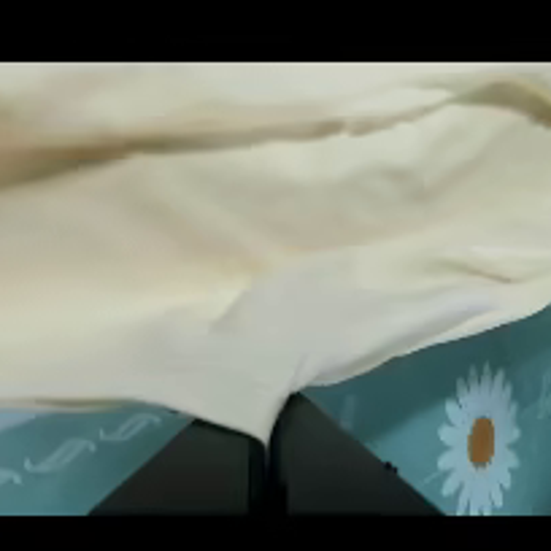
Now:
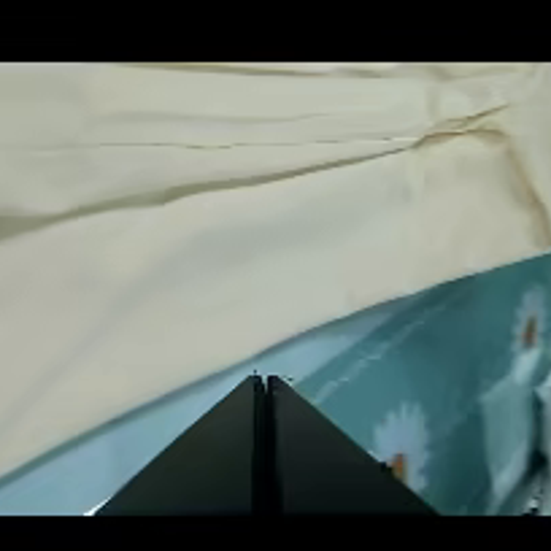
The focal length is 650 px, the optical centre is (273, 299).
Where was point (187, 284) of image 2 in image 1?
[266, 184]
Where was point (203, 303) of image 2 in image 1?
[280, 205]
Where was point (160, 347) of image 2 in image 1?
[240, 230]
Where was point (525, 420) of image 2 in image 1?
out of view
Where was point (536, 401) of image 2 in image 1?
out of view
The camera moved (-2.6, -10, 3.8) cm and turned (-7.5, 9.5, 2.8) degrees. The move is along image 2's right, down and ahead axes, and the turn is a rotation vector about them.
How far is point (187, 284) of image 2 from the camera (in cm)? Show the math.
Match in image 1: (266, 184)
Lens distortion: small
Without the rotation = (266, 184) rotated by (7.5, -9.5, -2.8) degrees = (147, 94)
Parallax in y = 94 - 284 = -190 px
Pixels from centre = 94 - 299 = -205 px
Depth = (focal length * move down - pixels from centre * move ahead) / parallax = (650 * (-10) - (-205) * 3.8) / (-190) = (-6500 - (-779)) / (-190) = -5721 / (-190) = 30.1 cm
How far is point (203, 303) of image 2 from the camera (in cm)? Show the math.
Match in image 1: (280, 205)
Lens distortion: small
Without the rotation = (280, 205) rotated by (7.5, -9.5, -2.8) degrees = (163, 116)
Parallax in y = 116 - 303 = -187 px
Pixels from centre = 116 - 299 = -183 px
Depth = (focal length * move down - pixels from centre * move ahead) / parallax = (650 * (-10) - (-183) * 3.8) / (-187) = (-6500 - (-695.4)) / (-187) = -5804.6 / (-187) = 31.0 cm
